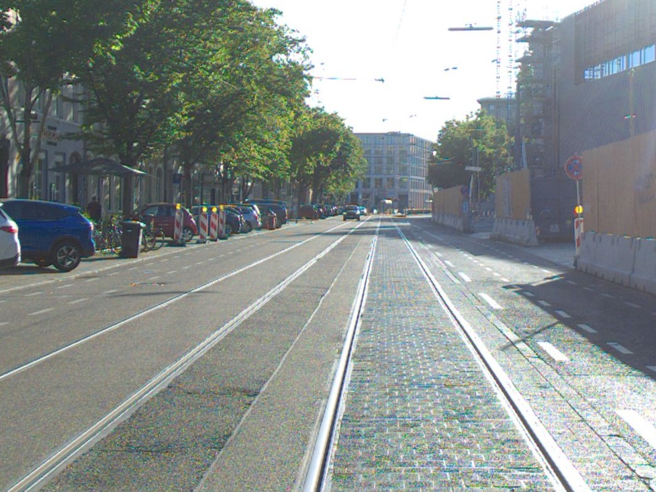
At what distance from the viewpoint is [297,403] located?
8587mm

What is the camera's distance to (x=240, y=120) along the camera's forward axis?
52.4 metres

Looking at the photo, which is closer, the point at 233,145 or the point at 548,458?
the point at 548,458

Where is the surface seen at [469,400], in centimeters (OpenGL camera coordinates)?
(113, -117, -862)

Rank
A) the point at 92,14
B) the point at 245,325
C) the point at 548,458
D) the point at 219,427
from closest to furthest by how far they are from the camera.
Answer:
the point at 548,458 → the point at 219,427 → the point at 245,325 → the point at 92,14

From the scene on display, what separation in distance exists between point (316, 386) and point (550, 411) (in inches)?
82.6

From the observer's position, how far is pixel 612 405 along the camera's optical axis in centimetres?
834

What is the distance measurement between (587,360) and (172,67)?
30.7 metres

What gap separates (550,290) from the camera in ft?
68.8

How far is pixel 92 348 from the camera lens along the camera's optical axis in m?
11.7

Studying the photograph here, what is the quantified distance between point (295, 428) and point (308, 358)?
3.46 m

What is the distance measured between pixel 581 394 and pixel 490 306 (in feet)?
27.3

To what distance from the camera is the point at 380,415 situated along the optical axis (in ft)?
26.3

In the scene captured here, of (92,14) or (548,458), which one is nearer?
(548,458)

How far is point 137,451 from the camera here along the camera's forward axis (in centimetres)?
692

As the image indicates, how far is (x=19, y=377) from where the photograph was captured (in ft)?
31.9

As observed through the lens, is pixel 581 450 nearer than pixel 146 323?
Yes

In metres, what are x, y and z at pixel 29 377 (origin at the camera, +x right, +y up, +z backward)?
(-2.60, -1.09, -9.79)

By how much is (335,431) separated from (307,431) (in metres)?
0.28

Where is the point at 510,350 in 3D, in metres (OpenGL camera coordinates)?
(1.96, -1.07, -11.55)

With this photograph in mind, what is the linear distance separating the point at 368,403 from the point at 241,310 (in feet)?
24.7

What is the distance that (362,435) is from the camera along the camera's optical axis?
7.41 meters

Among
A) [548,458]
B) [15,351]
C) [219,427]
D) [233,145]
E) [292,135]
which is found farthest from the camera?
[292,135]
